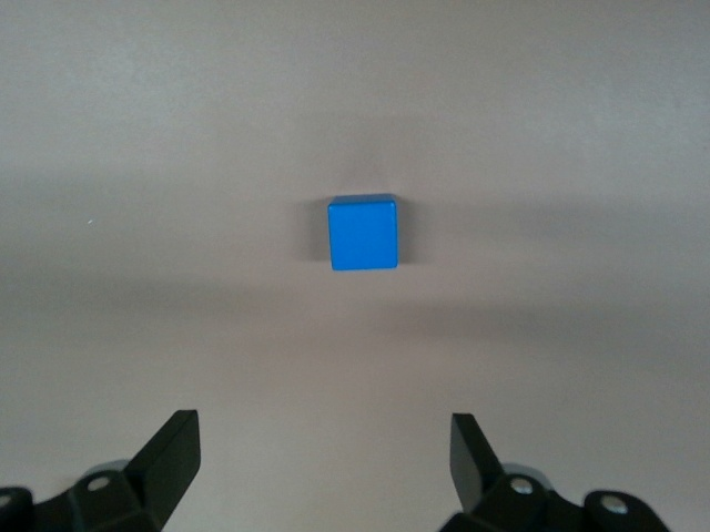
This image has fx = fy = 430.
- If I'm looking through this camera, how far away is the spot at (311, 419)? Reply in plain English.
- From the viewpoint of this photo, the spot at (311, 419) is 16.3 in away.
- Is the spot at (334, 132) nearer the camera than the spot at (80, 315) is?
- yes
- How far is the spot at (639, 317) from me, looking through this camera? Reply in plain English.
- The scene depth at the spot at (639, 317) is 14.7 in.
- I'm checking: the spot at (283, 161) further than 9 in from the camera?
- yes
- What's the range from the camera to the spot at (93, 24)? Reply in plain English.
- The picture puts the spot at (93, 24) at a depth of 12.7 in.
